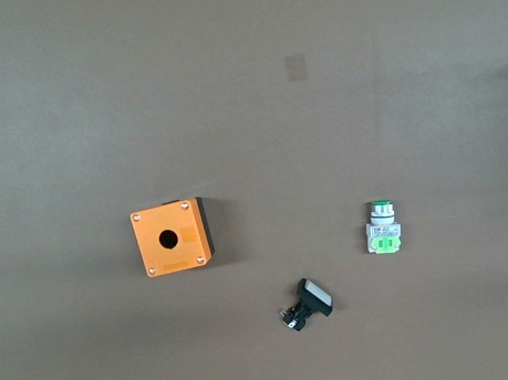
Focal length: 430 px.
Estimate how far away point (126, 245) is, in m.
0.55
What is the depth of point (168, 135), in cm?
52.9
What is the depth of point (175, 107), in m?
0.52
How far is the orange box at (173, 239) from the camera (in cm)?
49.4
